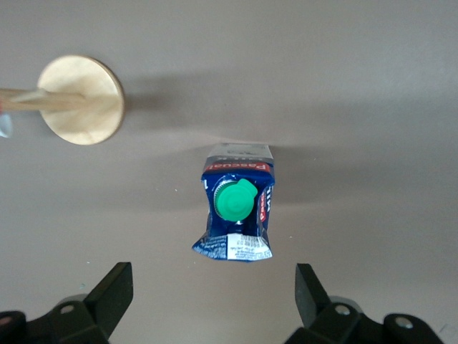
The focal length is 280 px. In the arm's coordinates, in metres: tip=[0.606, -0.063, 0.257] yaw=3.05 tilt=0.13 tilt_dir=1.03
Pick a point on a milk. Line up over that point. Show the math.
Milk: at (236, 208)
Going straight down, the gripper lands at: (223, 234)
Error right in the picture: about 0.011 m
Error up in the picture: about 0.022 m
Picture right, in the arm's axes = (cos(yaw), sin(yaw)) = (cos(3.05), sin(3.05)) = (-0.996, 0.091)
Picture up, in the arm's axes = (-sin(yaw), cos(yaw)) = (-0.091, -0.996)
Move = error right * picture right + error up * picture up = 0.011 * (-0.996, 0.091) + 0.022 * (-0.091, -0.996) = (-0.013, -0.021) m
Target = tip + move = (0.606, -0.063) + (-0.013, -0.021) = (0.593, -0.084) m
Distance to move = sqrt((-0.013)^2 + (-0.021)^2) = 0.025 m
Lined up before the move (within 0.02 m)? 0.025 >= 0.02, so no
